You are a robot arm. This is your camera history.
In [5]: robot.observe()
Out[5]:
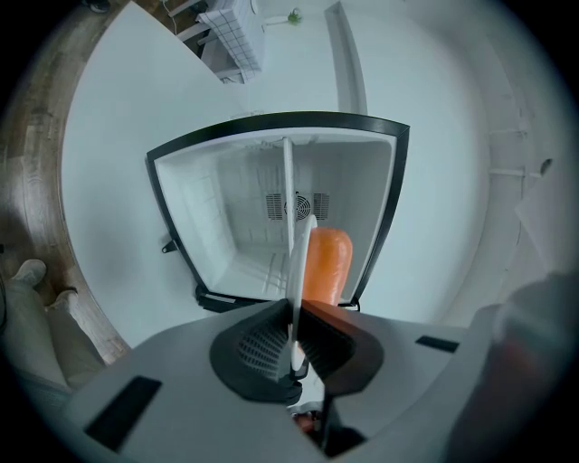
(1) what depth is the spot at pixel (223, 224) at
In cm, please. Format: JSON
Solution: {"estimate_cm": 44}
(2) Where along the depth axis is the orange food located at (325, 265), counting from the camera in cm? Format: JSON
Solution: {"estimate_cm": 11}
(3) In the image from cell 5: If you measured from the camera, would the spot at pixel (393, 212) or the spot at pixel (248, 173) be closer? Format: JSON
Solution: {"estimate": "spot at pixel (393, 212)"}
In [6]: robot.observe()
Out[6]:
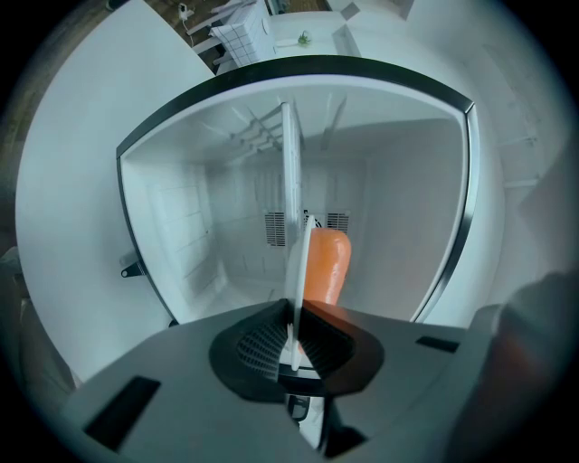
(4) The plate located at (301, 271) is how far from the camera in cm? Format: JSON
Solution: {"estimate_cm": 10}
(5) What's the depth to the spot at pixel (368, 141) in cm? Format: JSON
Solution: {"estimate_cm": 17}
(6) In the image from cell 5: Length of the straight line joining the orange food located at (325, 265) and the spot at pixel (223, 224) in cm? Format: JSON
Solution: {"estimate_cm": 42}
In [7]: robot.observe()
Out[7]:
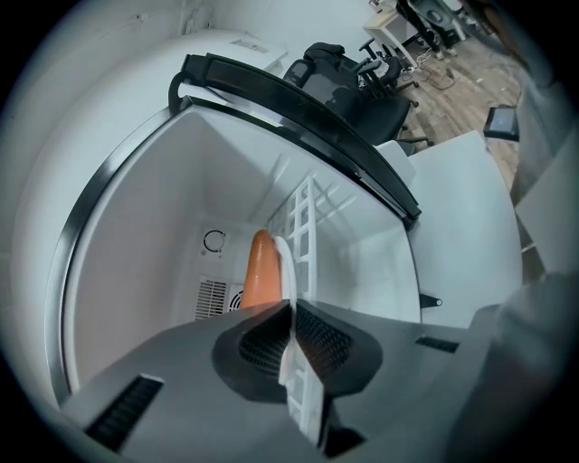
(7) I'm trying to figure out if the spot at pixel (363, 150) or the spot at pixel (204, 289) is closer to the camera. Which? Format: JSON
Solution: {"estimate": "spot at pixel (363, 150)"}
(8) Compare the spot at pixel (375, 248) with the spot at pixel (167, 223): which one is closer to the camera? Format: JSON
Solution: {"estimate": "spot at pixel (167, 223)"}
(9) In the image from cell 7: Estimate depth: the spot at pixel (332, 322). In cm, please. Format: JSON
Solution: {"estimate_cm": 7}
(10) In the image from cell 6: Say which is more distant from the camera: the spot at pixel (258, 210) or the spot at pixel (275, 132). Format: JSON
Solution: {"estimate": "spot at pixel (258, 210)"}
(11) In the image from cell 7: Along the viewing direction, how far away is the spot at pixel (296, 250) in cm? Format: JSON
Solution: {"estimate_cm": 14}
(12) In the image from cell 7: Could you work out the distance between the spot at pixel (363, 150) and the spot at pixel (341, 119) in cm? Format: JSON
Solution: {"estimate_cm": 5}
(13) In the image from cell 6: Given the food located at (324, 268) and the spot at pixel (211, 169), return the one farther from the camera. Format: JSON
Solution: {"estimate": "spot at pixel (211, 169)"}
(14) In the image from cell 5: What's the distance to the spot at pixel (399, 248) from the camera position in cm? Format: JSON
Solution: {"estimate_cm": 69}
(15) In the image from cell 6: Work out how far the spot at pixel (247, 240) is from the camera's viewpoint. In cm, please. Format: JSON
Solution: {"estimate_cm": 35}
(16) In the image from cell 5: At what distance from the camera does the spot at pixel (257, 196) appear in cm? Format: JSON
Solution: {"estimate_cm": 42}
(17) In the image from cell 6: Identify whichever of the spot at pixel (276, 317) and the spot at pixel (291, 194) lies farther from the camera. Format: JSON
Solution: {"estimate": "spot at pixel (291, 194)"}
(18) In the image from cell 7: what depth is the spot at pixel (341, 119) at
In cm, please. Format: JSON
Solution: {"estimate_cm": 13}
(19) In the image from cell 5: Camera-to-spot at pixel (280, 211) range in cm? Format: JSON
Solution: {"estimate_cm": 44}
